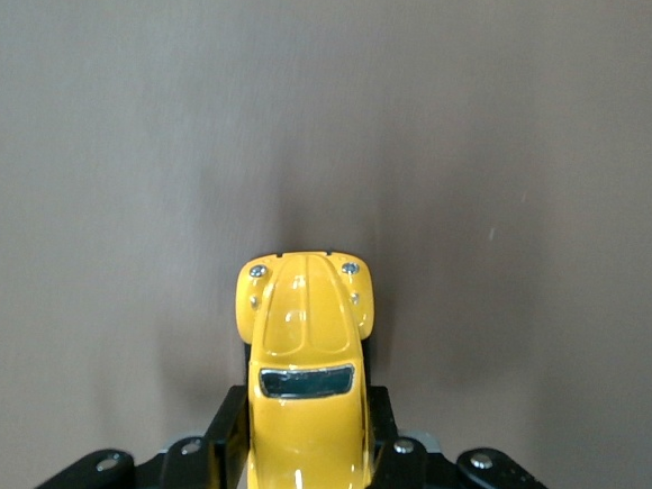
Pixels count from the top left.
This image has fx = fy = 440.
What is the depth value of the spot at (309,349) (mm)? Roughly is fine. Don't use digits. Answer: One hundred thirty-one millimetres.
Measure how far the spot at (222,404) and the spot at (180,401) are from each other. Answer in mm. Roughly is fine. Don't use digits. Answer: Sixteen millimetres.
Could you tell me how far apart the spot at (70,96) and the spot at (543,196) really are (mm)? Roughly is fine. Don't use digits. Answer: One hundred sixty-five millimetres.
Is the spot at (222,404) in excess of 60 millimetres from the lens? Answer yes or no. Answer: Yes.
